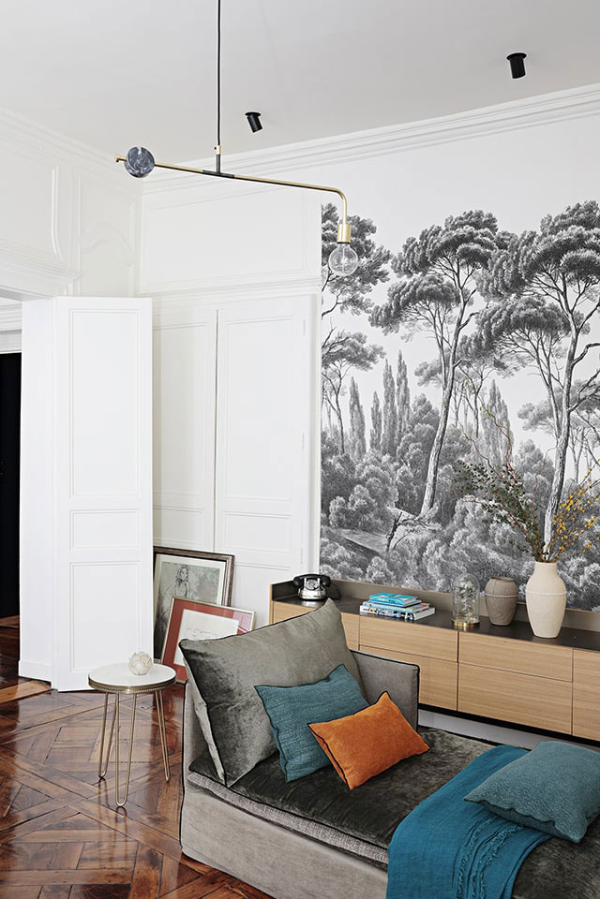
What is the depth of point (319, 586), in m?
4.594
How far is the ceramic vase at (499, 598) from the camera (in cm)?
398.2
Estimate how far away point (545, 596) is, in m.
3.740
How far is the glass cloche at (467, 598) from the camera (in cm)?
401.2
